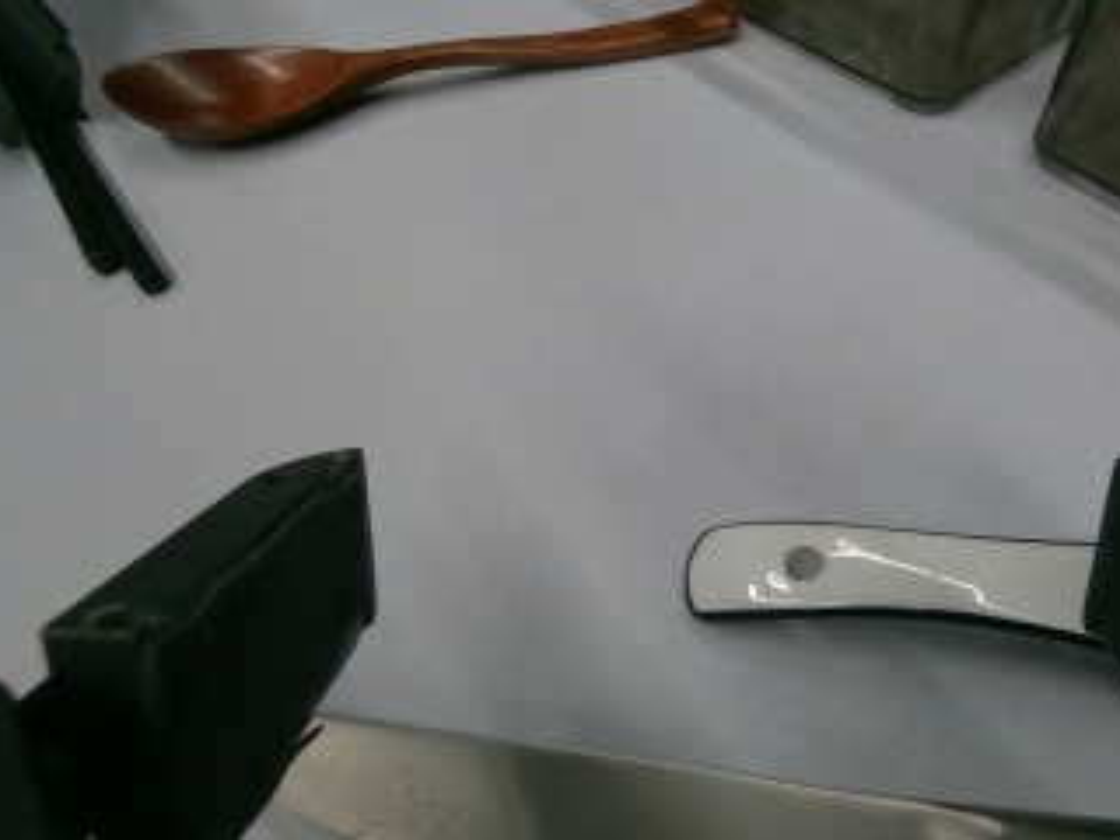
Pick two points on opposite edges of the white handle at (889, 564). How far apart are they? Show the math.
Real size ≈ 1.2 cm
Edge pixels: (887, 611), (892, 530)
Size in pixels = √((892 − 887)² + (611 − 530)²) = 81 px
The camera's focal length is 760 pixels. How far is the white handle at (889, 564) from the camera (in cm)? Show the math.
Depth = focal length × real size / size in pixels = 760 × 1.2 / 81 = 11.3 cm
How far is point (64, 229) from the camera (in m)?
0.207
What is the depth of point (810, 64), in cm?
22.0
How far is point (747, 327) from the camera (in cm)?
16.3
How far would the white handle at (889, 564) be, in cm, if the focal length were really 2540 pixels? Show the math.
Depth = focal length × real size / size in pixels = 2540 × 1.2 / 81 = 37.6 cm
